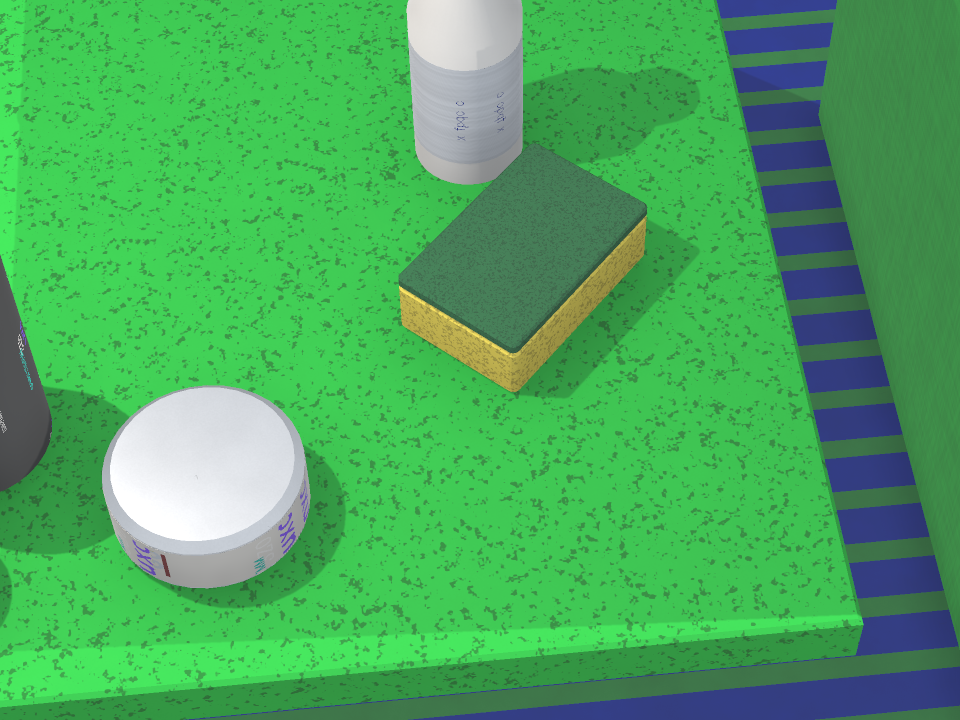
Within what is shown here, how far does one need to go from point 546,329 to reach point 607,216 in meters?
0.064

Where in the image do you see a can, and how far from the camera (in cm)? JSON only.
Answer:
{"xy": [207, 486], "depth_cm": 86.4}

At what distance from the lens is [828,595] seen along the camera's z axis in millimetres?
868

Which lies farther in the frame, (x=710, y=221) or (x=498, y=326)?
(x=710, y=221)

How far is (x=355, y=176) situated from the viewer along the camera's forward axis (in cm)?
101.1

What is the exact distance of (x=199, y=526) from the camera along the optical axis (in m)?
0.853

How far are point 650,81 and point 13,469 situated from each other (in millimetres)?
372

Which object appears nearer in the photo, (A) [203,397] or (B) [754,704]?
(A) [203,397]

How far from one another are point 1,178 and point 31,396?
17.3 cm

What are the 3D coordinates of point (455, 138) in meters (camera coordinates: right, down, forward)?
(-0.012, -0.104, 0.981)

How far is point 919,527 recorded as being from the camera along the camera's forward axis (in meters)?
1.709

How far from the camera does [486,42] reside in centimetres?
93.3

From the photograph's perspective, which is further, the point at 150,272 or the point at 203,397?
the point at 150,272

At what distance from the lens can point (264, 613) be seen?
0.868 metres

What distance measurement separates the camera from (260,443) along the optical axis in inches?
34.51

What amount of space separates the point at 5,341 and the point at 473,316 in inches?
7.93

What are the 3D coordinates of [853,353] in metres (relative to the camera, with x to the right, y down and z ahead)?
(0.325, -0.006, 1.815)

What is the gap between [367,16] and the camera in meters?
1.076
